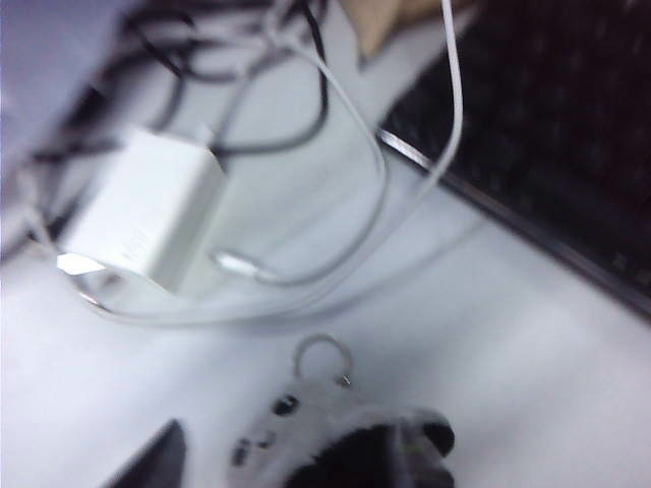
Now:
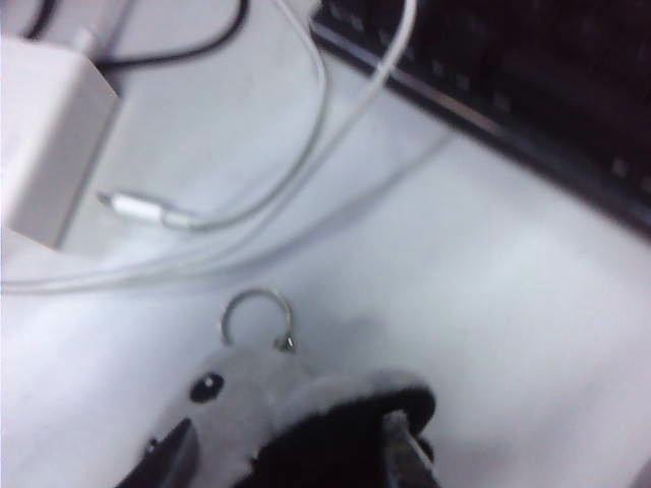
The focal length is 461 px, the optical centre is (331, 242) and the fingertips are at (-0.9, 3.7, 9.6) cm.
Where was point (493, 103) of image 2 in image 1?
[519, 202]
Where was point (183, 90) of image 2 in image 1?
[274, 175]
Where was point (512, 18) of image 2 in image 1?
[536, 140]
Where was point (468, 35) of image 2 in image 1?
[501, 151]
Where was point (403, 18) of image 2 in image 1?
[452, 133]
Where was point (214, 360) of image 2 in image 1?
[288, 387]
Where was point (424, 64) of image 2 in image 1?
[465, 169]
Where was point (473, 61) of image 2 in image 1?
[504, 170]
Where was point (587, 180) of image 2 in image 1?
[594, 269]
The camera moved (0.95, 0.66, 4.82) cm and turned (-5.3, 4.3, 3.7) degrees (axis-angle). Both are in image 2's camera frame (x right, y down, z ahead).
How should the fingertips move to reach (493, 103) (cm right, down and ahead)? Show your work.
In image 1: (519, 202)
Lens distortion: small
Without the rotation = (519, 202) rotated by (5.3, -4.3, -3.7) degrees = (478, 149)
Parallax in y = 149 − 103 = 46 px
Pixels from centre = 149 − 242 = -93 px
Depth = (focal length × move down − pixels from centre × move ahead) / parallax = (461 × 0.66 − (-93) × 4.82) / 46 = (304.26 − (-448.26)) / 46 = 752.52 / 46 = 16.4 cm
Right of the camera = (x − centre x) × depth / focal length = (493 − 331) × 16.4 / 461 = 5.8 cm
Down from the camera = (y − centre y) × depth / focal length = (103 − 242) × 16.4 / 461 = -4.9 cm
From the fingertips = (right, down, depth) − fingertips = (5.8, -4.9, 16.4) − (-0.9, 3.7, 9.6) = (6.7, -8.6, 6.8) cm
Between the fingers? no
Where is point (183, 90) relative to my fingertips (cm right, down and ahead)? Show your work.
In image 1: (274, 175)
Lens distortion: small
Without the rotation = (274, 175) rotated by (5.3, -4.3, -3.7) degrees = (231, 135)
Parallax in x = 231 − 183 = 48 px
Pixels from centre = 231 − 331 = -100 px
Depth = (focal length × move right − pixels from centre × move ahead) / parallax = (461 × 0.95 − (-100) × 4.82) / 48 = (437.95 − (-482)) / 48 = 919.95 / 48 = 19.2 cm
Right of the camera = (x − centre x) × depth / focal length = (183 − 331) × 19.2 / 461 = -6.2 cm
Down from the camera = (y − centre y) × depth / focal length = (90 − 242) × 19.2 / 461 = -6.3 cm
From the fingertips = (right, down, depth) − fingertips = (-6.2, -6.3, 19.2) − (-0.9, 3.7, 9.6) = (-5.3, -10.0, 9.6) cm
Between the fingers? no
